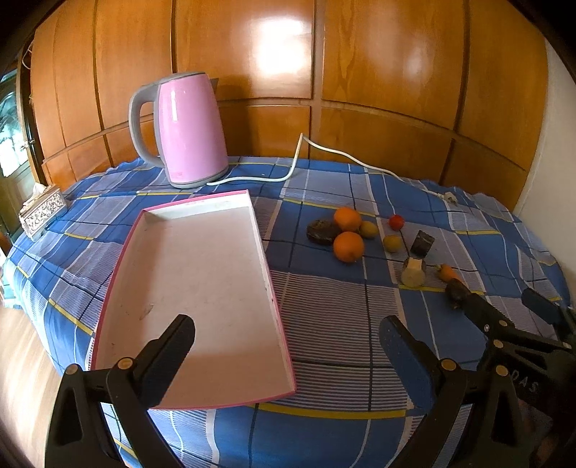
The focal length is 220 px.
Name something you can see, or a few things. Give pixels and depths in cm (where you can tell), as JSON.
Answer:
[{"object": "pink-rimmed white tray", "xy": [202, 274], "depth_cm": 24.3}, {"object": "patterned tissue box", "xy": [43, 212]}, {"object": "pink kettle", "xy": [187, 130], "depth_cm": 33.6}]

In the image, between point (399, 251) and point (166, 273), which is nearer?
point (166, 273)

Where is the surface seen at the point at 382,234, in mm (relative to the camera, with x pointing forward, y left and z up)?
(321, -150, 25)

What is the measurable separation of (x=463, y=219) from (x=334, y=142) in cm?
35.1

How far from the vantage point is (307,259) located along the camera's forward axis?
0.889 ft

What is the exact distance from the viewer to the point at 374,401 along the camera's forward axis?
143mm

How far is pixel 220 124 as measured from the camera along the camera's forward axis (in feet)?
1.254

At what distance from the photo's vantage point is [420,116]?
393 mm

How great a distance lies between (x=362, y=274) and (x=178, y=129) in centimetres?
39.2

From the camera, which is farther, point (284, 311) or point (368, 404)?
point (284, 311)

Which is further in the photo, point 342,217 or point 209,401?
point 342,217

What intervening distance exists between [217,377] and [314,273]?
0.155 m

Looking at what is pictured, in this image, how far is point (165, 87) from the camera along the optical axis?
0.890 feet

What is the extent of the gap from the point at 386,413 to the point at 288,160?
512mm

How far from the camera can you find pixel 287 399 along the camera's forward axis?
150 millimetres

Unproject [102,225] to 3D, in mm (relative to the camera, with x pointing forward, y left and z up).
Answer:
(333, 374, 50)

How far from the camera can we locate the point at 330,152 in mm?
505

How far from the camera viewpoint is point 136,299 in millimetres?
210
